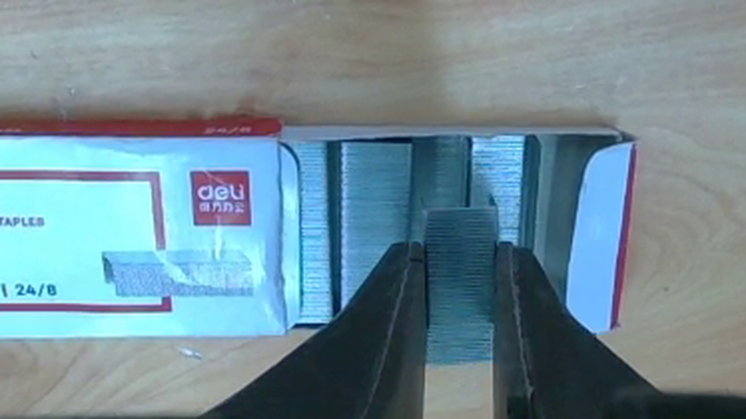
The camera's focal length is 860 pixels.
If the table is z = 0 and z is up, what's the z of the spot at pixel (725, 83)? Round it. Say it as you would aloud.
zero centimetres

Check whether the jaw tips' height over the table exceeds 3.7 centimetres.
nope

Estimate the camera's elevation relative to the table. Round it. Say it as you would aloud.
fifteen centimetres

